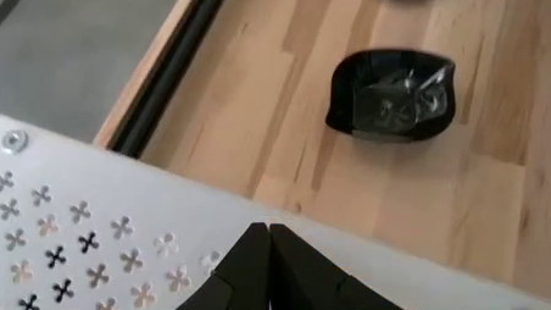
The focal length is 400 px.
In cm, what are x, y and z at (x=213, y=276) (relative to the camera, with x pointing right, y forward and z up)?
(-1.1, 7.1, -2.2)

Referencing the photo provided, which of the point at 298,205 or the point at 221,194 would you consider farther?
the point at 298,205

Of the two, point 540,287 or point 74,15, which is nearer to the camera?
point 540,287

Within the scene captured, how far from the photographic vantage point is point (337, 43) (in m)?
0.36

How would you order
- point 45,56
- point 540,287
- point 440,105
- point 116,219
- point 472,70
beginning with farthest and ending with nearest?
point 45,56
point 472,70
point 440,105
point 540,287
point 116,219

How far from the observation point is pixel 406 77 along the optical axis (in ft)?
1.03

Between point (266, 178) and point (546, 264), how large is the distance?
19.4 cm

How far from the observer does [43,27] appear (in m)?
1.56

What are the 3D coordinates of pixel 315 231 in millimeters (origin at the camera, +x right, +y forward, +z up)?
(12, 121, -23)

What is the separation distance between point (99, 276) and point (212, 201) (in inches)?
1.63

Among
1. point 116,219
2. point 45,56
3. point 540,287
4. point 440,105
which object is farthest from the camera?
point 45,56

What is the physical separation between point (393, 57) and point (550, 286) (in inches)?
7.43

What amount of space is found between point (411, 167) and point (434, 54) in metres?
0.09

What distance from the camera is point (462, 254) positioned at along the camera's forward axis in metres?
0.27

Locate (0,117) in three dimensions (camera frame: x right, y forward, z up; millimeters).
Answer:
(-103, 139, 14)

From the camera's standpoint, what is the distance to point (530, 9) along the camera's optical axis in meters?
0.38

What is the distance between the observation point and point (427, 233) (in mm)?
280

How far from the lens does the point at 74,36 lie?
1.53 metres

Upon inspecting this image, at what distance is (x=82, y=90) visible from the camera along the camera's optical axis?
4.617 feet

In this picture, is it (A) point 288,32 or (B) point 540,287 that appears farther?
(A) point 288,32

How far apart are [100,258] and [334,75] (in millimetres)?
241

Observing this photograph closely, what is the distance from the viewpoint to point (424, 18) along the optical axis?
0.37 m

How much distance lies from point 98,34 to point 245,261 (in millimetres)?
1698
